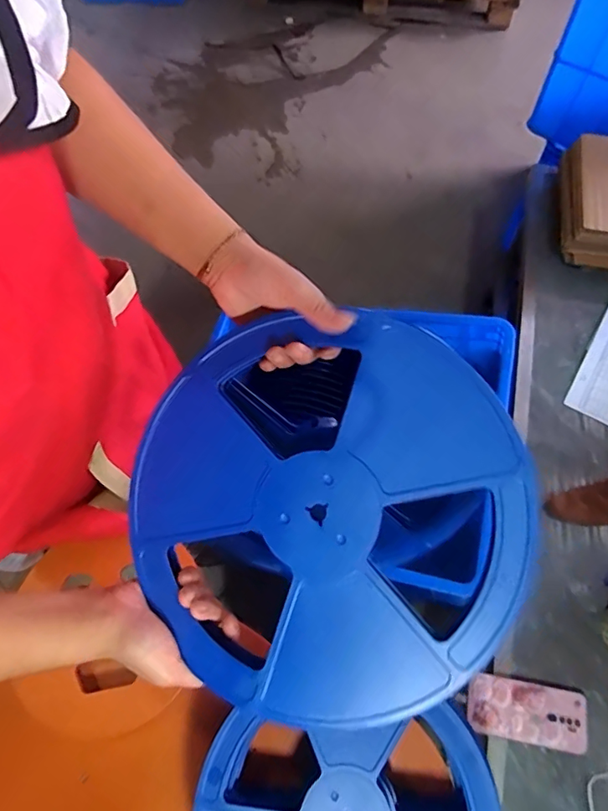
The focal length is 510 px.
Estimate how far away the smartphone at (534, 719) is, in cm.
70.6
